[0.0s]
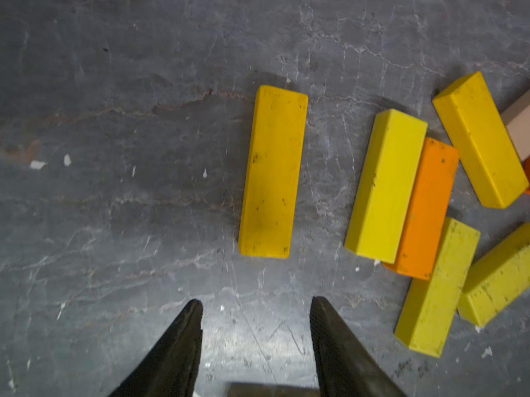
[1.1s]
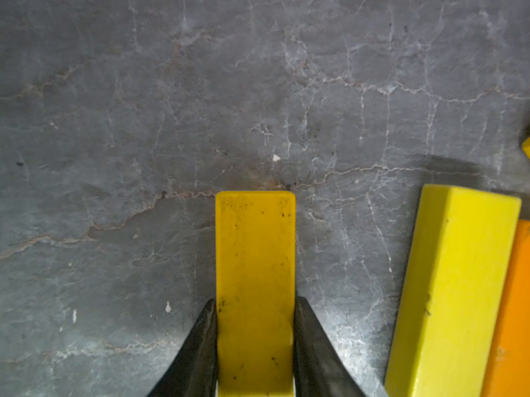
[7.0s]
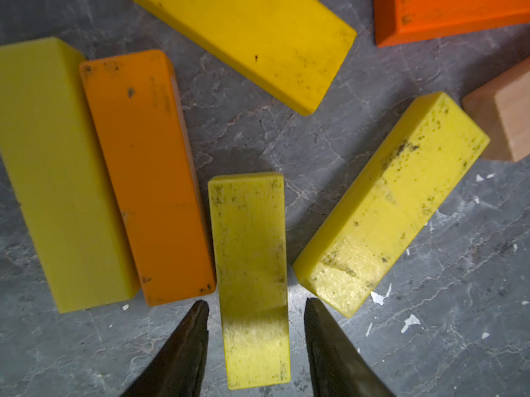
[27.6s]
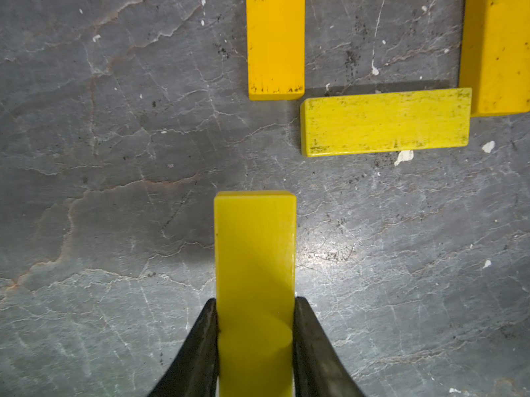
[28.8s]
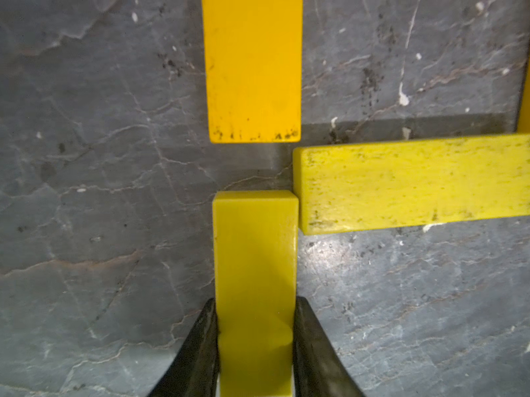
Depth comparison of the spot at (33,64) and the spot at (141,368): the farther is the spot at (141,368).
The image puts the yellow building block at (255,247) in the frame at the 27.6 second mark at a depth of 76 millimetres.
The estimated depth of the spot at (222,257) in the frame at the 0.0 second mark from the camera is 139 millimetres.
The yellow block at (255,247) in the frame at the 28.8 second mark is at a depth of 76 millimetres.
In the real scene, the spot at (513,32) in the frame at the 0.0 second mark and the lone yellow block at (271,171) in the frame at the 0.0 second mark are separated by 222 millimetres, point to point.
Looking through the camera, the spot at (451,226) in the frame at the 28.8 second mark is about 101 millimetres away.
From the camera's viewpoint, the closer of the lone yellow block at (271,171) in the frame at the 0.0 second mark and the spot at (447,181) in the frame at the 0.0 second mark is the lone yellow block at (271,171) in the frame at the 0.0 second mark.
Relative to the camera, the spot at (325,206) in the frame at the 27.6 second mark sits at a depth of 141 millimetres.
